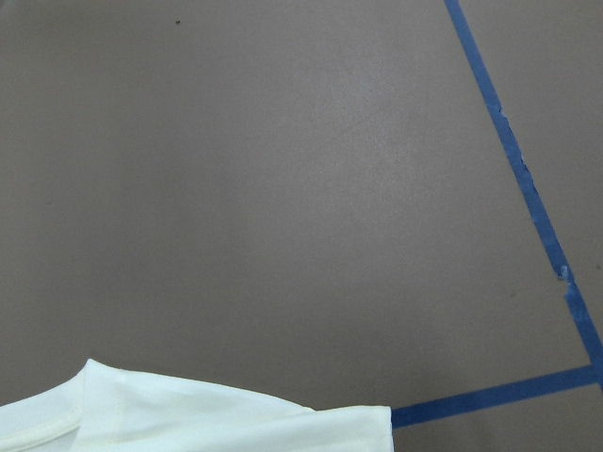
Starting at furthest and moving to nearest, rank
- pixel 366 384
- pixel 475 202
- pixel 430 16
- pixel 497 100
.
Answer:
pixel 430 16
pixel 497 100
pixel 475 202
pixel 366 384

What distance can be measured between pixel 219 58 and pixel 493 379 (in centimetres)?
29.4

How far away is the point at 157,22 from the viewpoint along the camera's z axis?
358mm

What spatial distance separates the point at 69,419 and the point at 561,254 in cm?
31.5

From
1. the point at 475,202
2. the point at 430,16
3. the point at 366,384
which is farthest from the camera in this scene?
the point at 430,16

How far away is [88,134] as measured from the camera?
0.328m

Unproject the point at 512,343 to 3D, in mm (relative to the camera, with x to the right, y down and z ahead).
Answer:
(122, 69, 254)

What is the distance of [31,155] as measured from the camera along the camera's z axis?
327mm

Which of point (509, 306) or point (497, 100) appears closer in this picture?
point (509, 306)

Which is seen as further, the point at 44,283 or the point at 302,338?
the point at 44,283

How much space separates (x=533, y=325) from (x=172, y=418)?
218mm

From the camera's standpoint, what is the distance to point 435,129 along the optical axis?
303mm

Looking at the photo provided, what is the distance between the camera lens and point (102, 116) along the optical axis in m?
0.332

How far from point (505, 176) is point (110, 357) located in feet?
0.917

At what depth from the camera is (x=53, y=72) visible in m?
0.351

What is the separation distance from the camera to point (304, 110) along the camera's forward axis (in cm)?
31.8

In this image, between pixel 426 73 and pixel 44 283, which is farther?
pixel 426 73

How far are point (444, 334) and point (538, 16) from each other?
249 millimetres

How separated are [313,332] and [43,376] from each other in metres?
0.172

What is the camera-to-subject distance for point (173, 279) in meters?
0.286

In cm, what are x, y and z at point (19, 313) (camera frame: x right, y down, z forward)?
(-18.8, 5.9, 28.8)

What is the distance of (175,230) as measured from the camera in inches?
11.67

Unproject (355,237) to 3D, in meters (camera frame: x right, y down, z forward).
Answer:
(0.034, 0.009, 0.283)
